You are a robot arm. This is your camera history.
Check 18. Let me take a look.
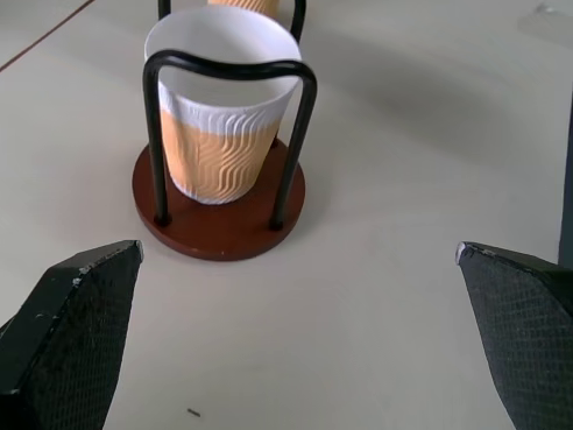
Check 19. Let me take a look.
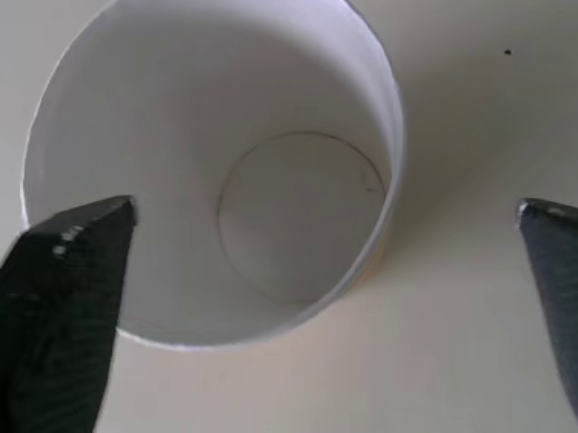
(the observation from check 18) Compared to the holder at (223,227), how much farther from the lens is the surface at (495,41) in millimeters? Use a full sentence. The surface at (495,41) is more remote from the camera than the holder at (223,227) by 169 millimetres.
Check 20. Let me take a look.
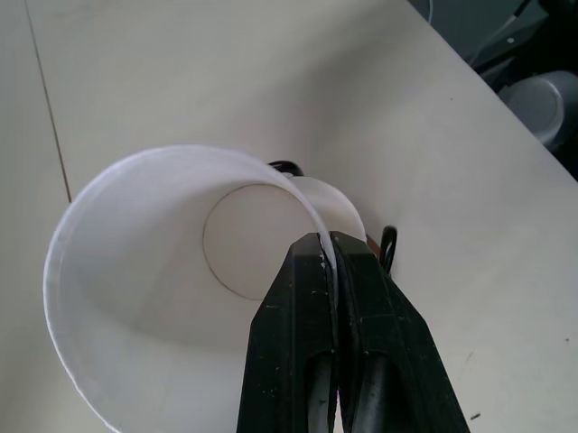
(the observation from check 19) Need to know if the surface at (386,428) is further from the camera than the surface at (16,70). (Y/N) N
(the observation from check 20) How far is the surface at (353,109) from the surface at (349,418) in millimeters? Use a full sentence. distance from the surface at (353,109) to the surface at (349,418) is roughly 287 millimetres
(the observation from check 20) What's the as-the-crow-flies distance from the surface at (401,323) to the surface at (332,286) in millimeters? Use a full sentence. The straight-line distance between the surface at (401,323) and the surface at (332,286) is 16 millimetres.
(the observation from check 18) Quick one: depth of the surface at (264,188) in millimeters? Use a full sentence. Looking through the camera, the surface at (264,188) is about 279 millimetres away.
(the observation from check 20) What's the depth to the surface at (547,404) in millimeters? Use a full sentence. In camera coordinates, the surface at (547,404) has a depth of 224 millimetres.
